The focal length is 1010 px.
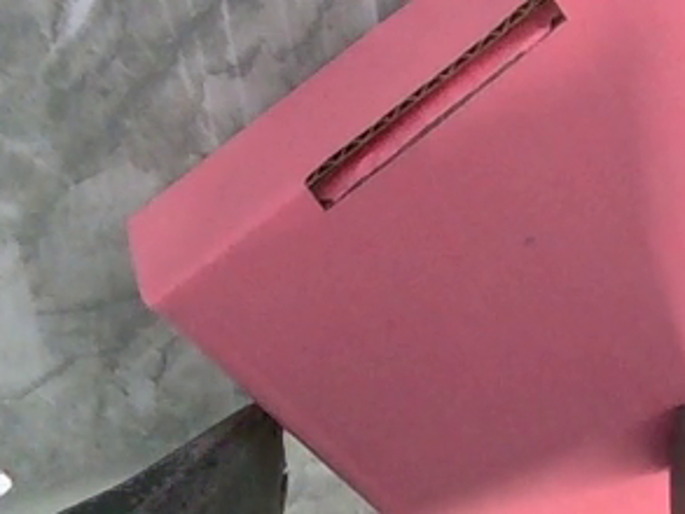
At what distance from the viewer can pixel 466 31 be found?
116mm

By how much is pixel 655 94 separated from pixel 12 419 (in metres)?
0.098

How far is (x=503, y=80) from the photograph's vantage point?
11.4cm

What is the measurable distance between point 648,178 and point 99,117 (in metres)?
0.069

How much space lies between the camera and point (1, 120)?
13.3 cm

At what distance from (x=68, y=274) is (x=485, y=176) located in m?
0.059

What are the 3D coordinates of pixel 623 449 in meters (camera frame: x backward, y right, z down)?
(-0.140, 0.040, 0.028)

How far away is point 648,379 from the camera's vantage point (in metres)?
0.135

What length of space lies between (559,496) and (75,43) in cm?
8.8

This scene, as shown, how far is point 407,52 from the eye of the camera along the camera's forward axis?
4.78 inches

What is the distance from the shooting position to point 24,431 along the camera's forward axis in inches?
5.88

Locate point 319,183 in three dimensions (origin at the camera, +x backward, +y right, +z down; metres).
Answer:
(-0.117, -0.002, -0.008)

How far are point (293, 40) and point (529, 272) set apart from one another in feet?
0.141

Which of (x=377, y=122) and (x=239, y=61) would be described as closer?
(x=377, y=122)

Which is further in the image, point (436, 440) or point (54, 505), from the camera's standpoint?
point (54, 505)

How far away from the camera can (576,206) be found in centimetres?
12.2

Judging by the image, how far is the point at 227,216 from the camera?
0.393ft

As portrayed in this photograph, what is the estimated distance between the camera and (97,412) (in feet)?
0.494

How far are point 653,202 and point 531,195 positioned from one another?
17 millimetres

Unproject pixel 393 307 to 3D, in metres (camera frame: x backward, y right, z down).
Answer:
(-0.123, 0.007, 0.006)
